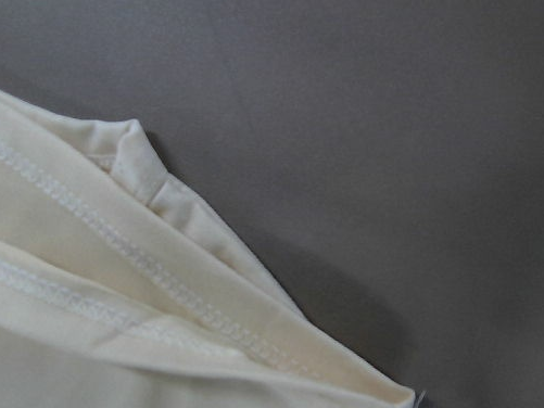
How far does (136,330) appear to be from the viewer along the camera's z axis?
167 mm

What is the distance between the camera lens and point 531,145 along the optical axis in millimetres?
142

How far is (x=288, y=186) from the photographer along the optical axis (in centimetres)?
15.7

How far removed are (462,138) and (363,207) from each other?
3.5 centimetres

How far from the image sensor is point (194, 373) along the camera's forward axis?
6.41 inches

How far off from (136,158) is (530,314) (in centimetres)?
13.1

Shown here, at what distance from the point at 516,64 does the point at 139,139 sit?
0.118m

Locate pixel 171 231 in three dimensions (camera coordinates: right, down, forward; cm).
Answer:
(-3.3, 0.9, 16.4)

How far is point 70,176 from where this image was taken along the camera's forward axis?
17.2 centimetres

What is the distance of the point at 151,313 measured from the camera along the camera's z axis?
0.545 ft

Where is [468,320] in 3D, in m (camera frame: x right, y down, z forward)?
(0.058, 0.035, 0.146)

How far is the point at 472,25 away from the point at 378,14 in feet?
0.091

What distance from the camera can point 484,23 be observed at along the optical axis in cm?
14.5

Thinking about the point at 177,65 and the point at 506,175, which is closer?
the point at 506,175

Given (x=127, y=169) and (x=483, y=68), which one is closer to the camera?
(x=483, y=68)

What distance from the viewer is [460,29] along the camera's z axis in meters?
0.146

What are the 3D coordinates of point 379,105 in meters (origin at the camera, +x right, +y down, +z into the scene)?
(0.032, -0.030, 0.151)

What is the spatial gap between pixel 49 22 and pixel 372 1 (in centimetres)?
10.8

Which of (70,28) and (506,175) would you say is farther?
(70,28)

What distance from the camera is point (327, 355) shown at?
15.4cm

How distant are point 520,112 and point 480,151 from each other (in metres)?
0.016
